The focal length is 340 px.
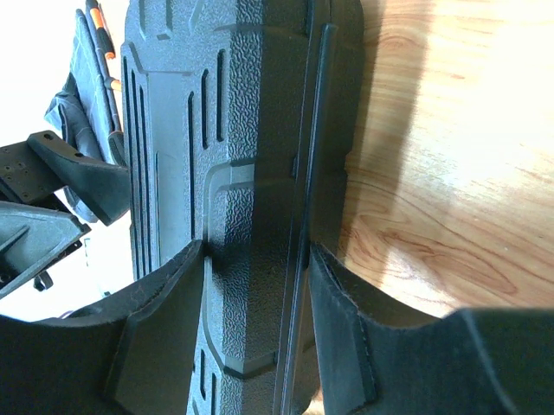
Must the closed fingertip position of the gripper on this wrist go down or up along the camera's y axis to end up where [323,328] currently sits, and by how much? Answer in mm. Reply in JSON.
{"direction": "down", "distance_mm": 19}

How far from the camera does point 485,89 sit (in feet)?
0.366

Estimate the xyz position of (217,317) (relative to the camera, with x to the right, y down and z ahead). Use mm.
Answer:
(-24, 48, 143)

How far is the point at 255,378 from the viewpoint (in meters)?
0.149

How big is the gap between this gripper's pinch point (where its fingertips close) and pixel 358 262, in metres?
0.051

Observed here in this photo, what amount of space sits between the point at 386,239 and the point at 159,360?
10.7 cm

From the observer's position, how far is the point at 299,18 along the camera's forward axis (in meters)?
0.112

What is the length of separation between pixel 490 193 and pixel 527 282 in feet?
0.103

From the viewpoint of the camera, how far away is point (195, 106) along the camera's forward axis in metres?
0.134

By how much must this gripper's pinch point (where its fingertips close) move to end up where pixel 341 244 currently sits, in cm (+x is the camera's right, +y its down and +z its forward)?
(4.1, 0.0, 2.3)

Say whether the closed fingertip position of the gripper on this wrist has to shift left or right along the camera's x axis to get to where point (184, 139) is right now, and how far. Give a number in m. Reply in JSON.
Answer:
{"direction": "left", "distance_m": 0.032}

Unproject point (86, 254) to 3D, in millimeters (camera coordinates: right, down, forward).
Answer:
(-476, 125, 844)

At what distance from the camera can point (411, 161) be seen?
0.136 meters

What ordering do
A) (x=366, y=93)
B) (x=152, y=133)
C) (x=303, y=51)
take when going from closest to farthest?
(x=303, y=51)
(x=366, y=93)
(x=152, y=133)

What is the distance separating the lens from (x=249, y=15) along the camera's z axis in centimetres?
10.6

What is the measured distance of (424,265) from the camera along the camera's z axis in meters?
0.138

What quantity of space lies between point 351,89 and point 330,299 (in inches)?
3.52

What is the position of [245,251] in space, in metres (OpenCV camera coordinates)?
(-0.011, 0.017, 0.127)

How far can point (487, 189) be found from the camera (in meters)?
0.115

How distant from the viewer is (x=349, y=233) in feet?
0.550

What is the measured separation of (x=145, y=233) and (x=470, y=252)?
0.171 m

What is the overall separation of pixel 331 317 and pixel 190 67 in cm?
10.6

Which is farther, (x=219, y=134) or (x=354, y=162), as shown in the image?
(x=354, y=162)

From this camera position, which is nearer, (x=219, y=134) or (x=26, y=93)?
(x=219, y=134)

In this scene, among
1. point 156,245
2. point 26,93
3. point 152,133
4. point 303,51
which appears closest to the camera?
point 303,51

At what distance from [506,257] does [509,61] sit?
64mm

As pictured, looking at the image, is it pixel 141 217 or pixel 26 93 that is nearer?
pixel 141 217
